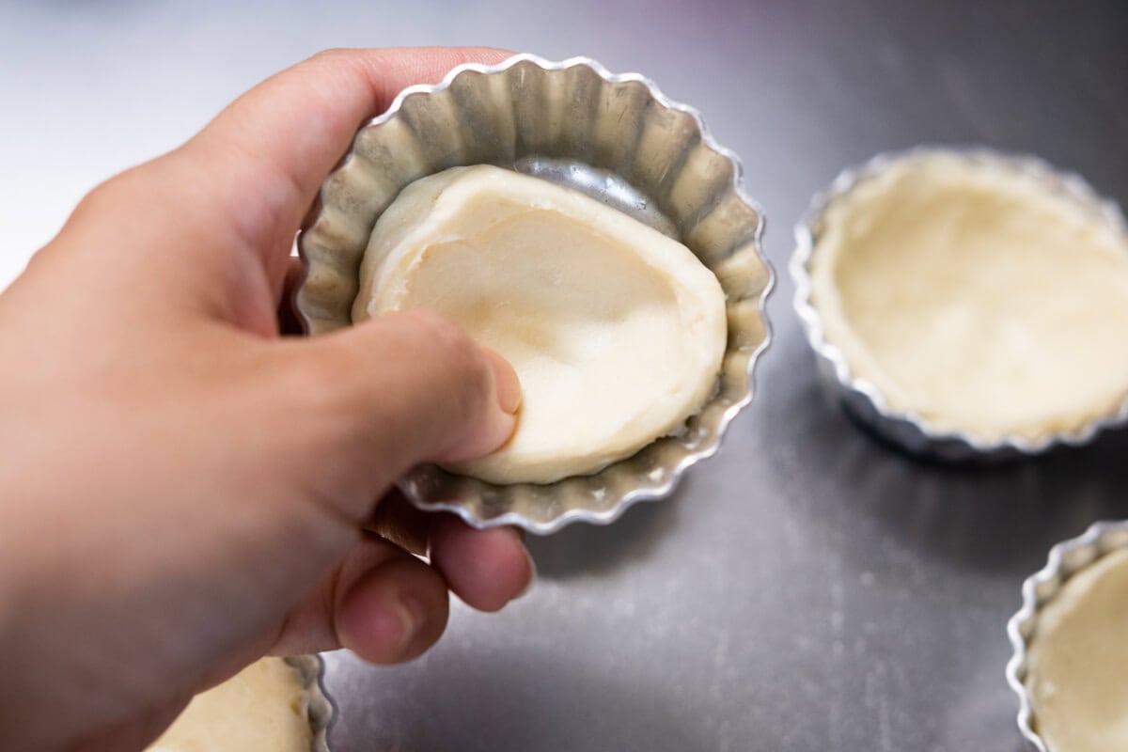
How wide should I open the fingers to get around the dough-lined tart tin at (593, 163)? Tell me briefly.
7.0 cm

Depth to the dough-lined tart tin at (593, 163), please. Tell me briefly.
I'd say 21.3 cm.

